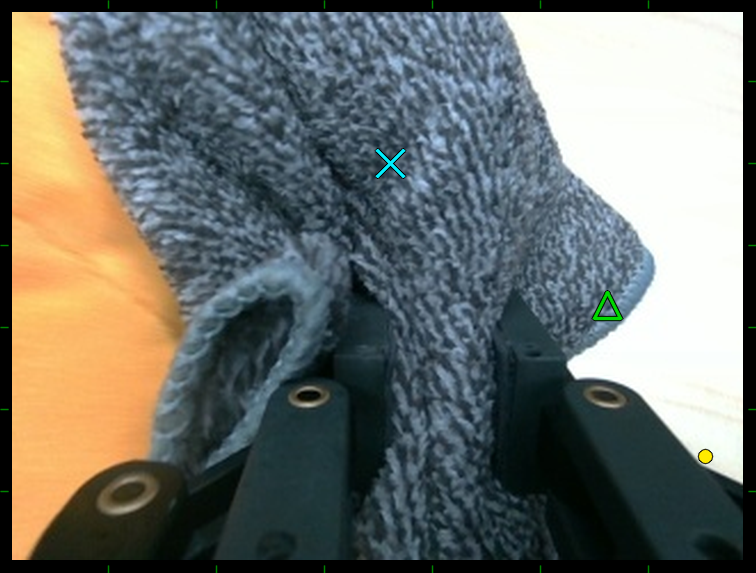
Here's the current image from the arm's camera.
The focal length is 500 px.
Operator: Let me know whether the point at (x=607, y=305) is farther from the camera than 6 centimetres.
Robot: Yes.
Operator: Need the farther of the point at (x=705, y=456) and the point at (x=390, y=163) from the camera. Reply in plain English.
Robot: Looks like the point at (x=705, y=456).
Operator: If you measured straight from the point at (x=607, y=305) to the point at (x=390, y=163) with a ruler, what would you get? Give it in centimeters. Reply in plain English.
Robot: Best guess: 6.4 centimetres.
